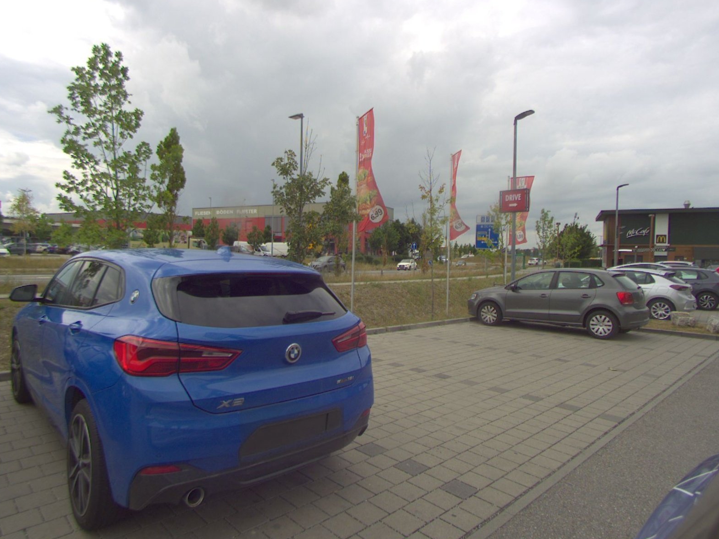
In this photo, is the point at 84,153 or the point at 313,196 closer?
the point at 84,153

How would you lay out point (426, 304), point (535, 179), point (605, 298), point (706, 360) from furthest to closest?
point (535, 179)
point (426, 304)
point (605, 298)
point (706, 360)

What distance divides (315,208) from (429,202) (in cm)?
767

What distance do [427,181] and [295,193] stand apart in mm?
7201

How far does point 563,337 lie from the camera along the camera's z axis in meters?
9.66

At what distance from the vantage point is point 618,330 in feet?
31.9

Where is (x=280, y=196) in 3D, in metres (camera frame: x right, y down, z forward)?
(-2.34, -2.07, 13.20)

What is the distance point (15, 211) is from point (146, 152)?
2966cm

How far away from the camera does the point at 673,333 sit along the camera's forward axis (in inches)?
423

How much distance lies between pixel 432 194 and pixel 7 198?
100ft

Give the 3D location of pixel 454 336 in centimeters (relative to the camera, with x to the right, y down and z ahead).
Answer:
(193, 130, 944)

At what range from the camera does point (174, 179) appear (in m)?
19.3

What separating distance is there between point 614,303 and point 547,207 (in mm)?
21625

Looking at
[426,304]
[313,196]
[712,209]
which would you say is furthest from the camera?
[712,209]

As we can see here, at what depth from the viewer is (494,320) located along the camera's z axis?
1147 cm

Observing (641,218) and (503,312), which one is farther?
(641,218)

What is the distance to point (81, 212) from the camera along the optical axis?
9.19 metres

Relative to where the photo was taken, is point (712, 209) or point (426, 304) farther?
point (712, 209)

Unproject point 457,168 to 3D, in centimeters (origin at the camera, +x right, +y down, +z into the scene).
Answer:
(442, -442, 2099)

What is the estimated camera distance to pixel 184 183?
18962 mm

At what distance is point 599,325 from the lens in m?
9.97

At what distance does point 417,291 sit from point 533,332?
13.5 m

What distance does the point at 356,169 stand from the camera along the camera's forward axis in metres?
16.3
